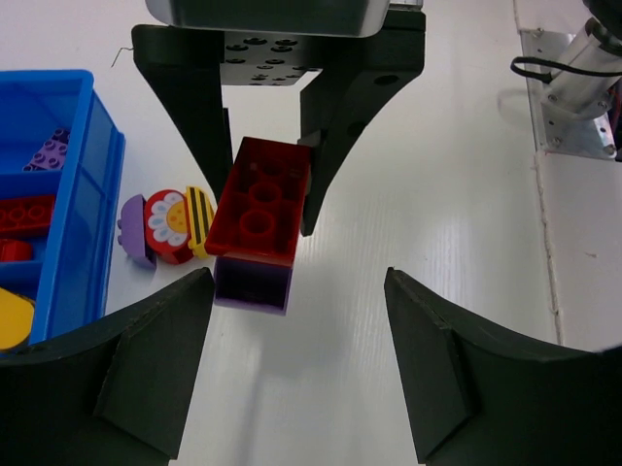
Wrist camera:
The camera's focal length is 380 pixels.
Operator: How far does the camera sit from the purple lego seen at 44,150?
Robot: around 14.5 inches
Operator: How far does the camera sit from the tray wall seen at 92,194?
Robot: around 13.2 inches
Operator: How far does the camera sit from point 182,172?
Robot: around 15.6 inches
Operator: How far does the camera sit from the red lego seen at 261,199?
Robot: around 6.2 inches
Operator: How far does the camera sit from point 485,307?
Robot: around 13.8 inches
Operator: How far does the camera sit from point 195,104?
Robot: around 5.0 inches
